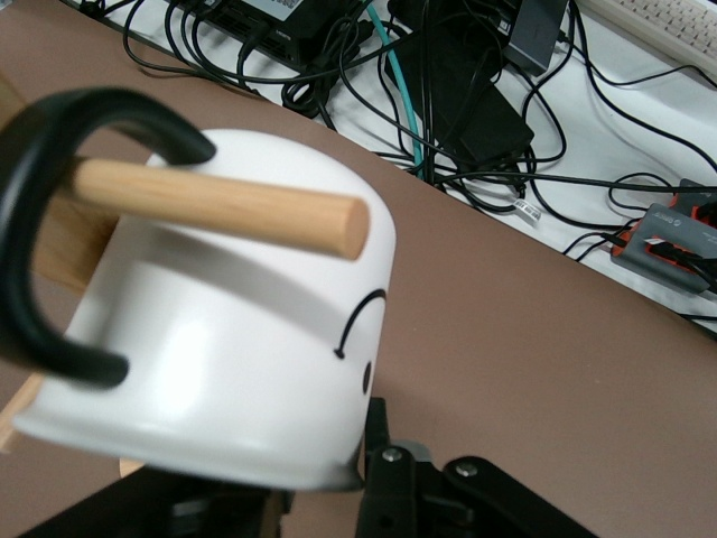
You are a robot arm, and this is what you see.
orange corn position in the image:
no orange corn visible
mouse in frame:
NO
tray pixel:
not in the image
